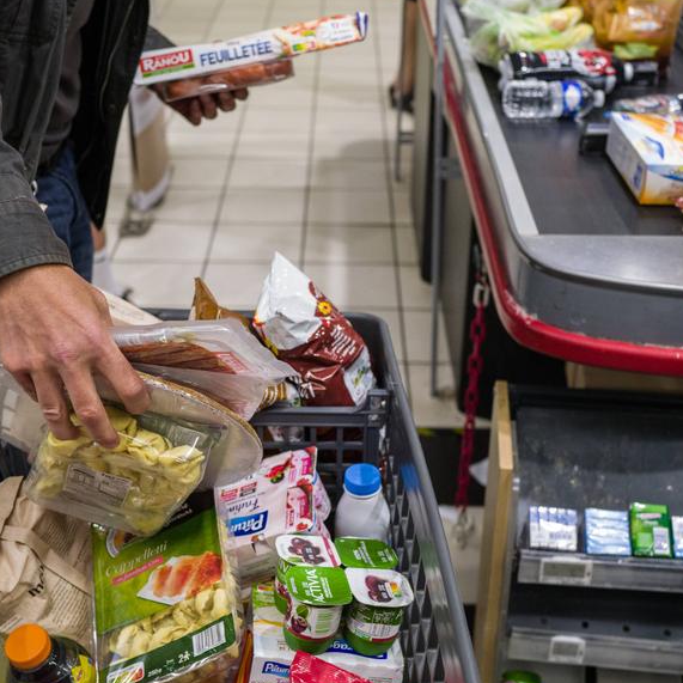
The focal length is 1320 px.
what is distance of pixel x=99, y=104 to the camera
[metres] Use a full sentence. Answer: Pixel x=99, y=104 has a depth from the camera of 1.91 metres.
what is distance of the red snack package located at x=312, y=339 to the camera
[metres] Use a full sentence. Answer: The red snack package located at x=312, y=339 has a depth from the camera of 1.55 metres.
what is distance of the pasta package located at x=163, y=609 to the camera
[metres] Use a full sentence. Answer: The pasta package located at x=163, y=609 has a depth from the camera of 1.38 metres.
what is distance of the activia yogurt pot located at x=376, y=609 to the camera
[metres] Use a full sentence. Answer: The activia yogurt pot located at x=376, y=609 has a depth from the camera of 1.32 metres.
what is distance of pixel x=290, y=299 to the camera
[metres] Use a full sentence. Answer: Pixel x=290, y=299 has a depth from the camera of 1.58 metres.
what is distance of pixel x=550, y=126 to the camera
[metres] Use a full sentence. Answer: Pixel x=550, y=126 has a depth from the camera of 2.42 metres.
